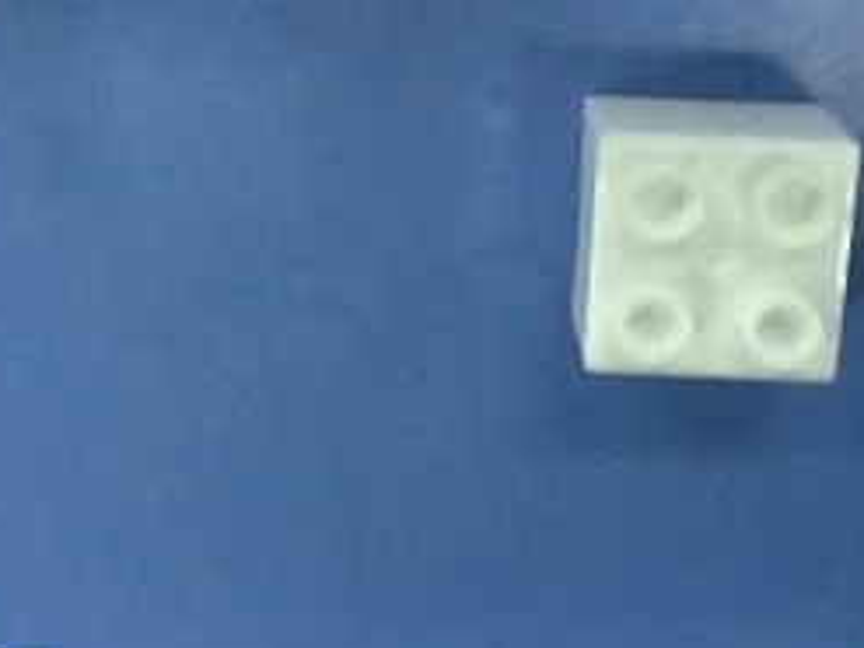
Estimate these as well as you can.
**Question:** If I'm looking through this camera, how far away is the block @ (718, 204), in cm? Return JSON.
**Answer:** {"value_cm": 20.7}

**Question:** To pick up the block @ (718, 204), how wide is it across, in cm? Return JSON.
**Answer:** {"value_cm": 3.4}

